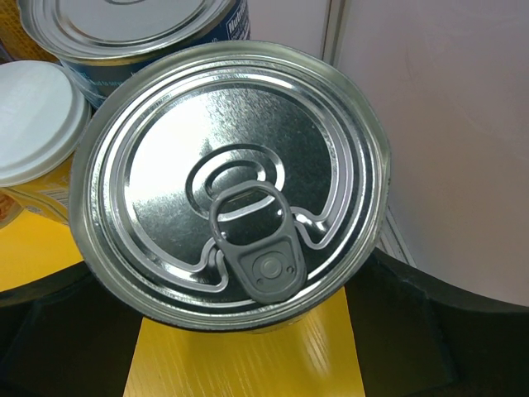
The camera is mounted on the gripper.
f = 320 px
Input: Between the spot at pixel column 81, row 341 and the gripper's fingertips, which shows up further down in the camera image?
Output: The spot at pixel column 81, row 341 is further down in the camera image.
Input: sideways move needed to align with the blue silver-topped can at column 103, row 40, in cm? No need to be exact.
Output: Roughly 5 cm left.
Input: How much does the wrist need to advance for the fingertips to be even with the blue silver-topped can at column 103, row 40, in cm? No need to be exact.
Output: 3 cm more.
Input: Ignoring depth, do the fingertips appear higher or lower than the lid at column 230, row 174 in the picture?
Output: In the picture, the fingertips appear lower than the lid at column 230, row 174.
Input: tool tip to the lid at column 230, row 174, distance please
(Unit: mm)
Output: 70 mm from the fingertips.
